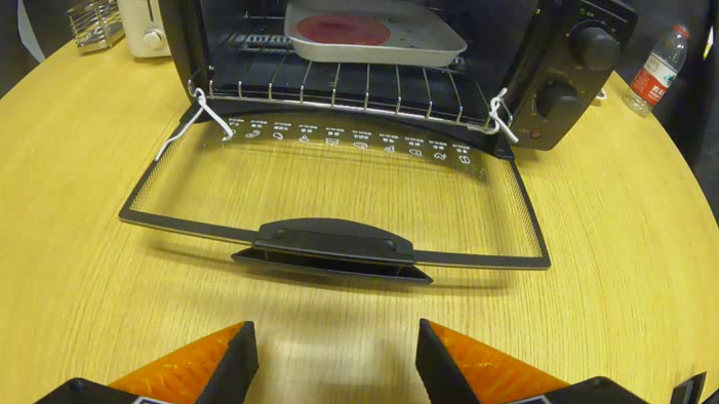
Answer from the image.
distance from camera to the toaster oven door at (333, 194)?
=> 0.235m.
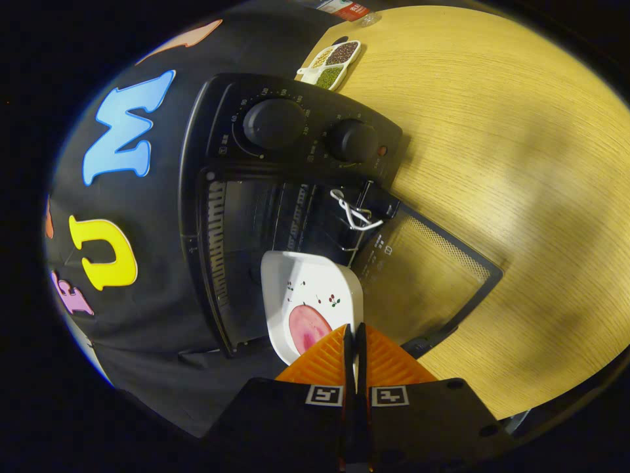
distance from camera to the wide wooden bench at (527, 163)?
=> 0.091m.
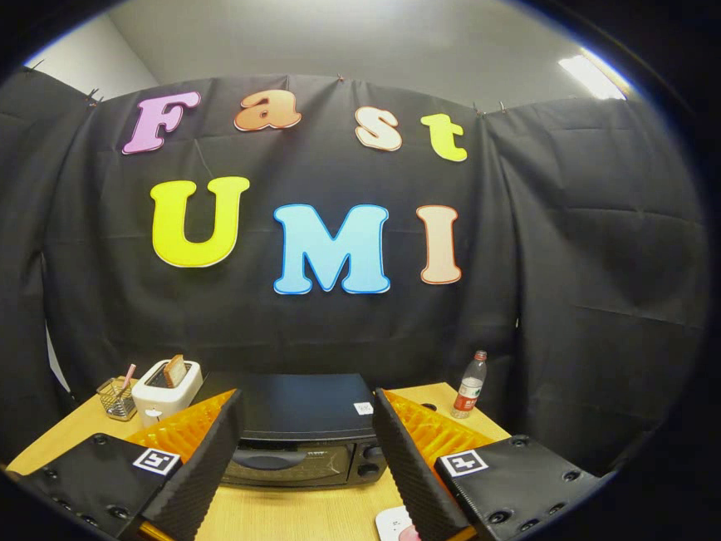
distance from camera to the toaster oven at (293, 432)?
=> 0.299m.
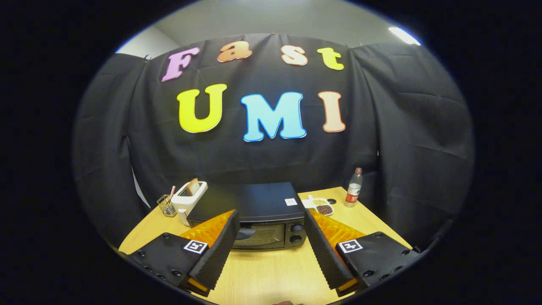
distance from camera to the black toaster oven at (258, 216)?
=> 0.294m.
